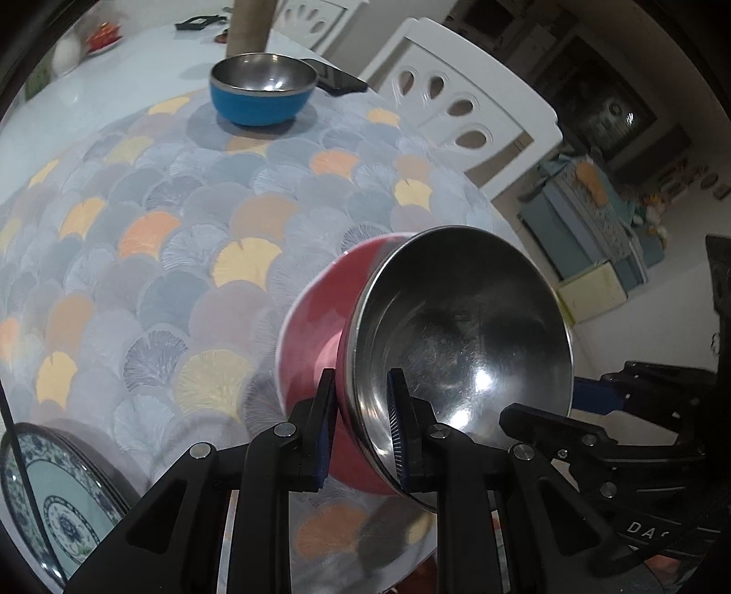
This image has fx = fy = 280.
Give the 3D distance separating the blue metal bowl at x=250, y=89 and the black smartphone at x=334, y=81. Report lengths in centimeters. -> Straight line: 14.8 centimetres.
